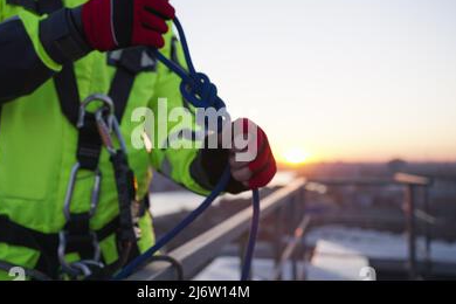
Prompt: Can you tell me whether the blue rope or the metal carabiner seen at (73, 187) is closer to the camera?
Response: The blue rope.

